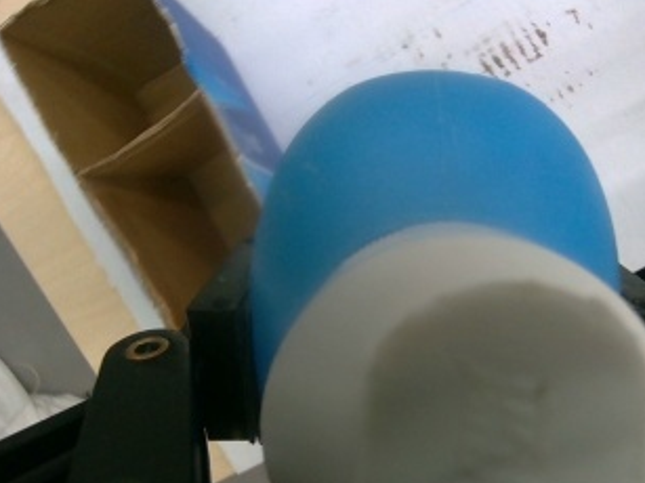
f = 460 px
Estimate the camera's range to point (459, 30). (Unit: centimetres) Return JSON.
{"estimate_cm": 41.0}
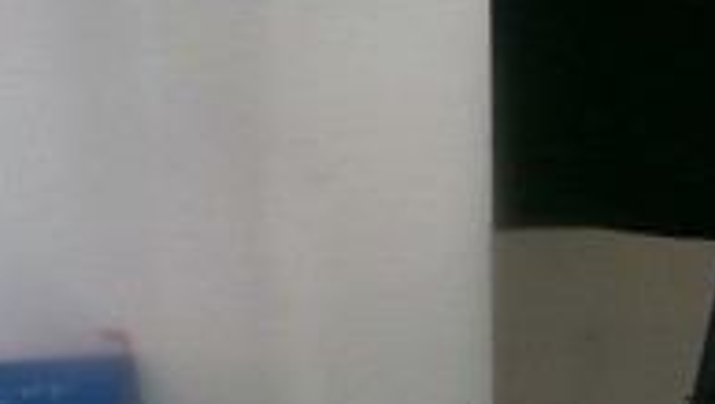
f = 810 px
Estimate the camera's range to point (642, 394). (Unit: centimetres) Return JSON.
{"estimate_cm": 113.7}
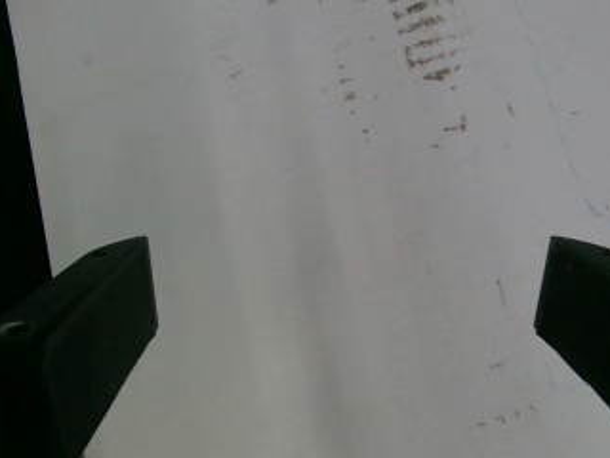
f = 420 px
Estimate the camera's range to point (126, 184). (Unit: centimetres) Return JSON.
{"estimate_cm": 23.4}
